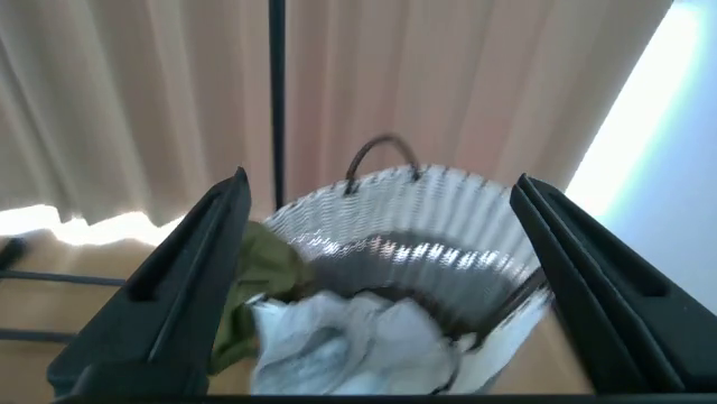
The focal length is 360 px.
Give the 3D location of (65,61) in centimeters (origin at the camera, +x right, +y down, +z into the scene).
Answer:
(-65.1, -31.7, 78.2)

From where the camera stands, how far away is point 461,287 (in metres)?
0.757

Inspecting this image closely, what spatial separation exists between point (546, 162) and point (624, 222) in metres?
0.247

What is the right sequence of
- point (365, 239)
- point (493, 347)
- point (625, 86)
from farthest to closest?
point (625, 86), point (365, 239), point (493, 347)

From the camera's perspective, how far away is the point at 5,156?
3.013 feet

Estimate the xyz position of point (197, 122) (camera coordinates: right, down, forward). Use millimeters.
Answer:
(-387, -195, 860)

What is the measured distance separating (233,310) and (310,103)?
2.004 ft

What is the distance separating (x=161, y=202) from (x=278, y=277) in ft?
2.571

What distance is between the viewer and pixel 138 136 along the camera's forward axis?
88.9 centimetres

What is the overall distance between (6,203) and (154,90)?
584 mm

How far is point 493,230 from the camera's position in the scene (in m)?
0.672

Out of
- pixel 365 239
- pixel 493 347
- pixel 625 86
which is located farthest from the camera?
pixel 625 86

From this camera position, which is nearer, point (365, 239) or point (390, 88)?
point (365, 239)

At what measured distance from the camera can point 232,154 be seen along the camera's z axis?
37.22 inches

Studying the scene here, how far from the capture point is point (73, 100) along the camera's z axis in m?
0.835

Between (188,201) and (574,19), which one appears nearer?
(574,19)

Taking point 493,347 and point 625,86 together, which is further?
point 625,86

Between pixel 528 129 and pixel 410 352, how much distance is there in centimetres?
79.6

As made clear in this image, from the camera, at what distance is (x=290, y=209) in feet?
1.673

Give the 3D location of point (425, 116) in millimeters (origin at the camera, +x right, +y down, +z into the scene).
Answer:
(166, -219, 902)

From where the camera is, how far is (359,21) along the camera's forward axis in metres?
0.763

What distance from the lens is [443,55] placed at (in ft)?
2.668

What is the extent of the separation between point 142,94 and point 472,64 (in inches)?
30.41
